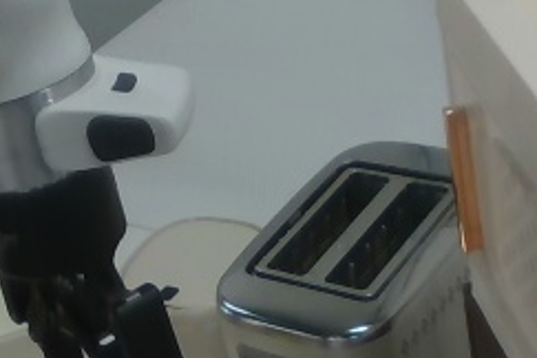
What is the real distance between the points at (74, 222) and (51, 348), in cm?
13.4
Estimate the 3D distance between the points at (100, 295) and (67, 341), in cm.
10.4
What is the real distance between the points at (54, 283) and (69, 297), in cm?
1.5
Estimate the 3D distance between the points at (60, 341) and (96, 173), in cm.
14.7
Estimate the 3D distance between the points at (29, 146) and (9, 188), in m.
0.036
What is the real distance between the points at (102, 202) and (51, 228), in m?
0.031
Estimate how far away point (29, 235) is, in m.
0.678
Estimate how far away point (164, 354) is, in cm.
69.8
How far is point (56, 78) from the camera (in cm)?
64.6
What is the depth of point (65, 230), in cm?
67.8
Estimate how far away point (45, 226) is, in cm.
67.5
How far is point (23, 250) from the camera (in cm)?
68.4
